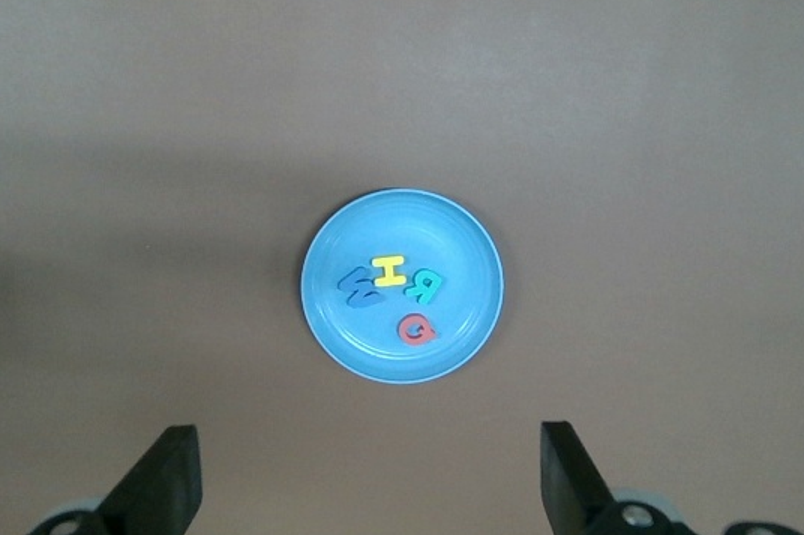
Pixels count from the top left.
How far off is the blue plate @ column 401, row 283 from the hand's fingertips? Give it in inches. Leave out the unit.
16.2
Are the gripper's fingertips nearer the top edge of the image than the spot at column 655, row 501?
yes
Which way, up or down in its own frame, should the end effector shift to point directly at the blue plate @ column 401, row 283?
down
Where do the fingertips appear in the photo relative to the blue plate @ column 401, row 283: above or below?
below
